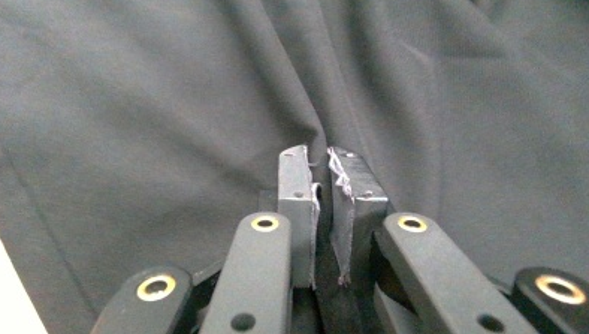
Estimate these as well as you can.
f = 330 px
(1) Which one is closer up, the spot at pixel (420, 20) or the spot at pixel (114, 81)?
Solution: That's the spot at pixel (114, 81).
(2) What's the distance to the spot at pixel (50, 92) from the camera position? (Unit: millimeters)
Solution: I'd say 119 mm.
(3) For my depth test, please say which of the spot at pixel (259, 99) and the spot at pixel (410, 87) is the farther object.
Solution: The spot at pixel (410, 87) sits farther back.
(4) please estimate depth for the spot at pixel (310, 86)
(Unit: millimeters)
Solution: It's roughly 140 mm from the lens.
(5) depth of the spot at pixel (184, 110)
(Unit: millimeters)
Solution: The depth is 125 mm.
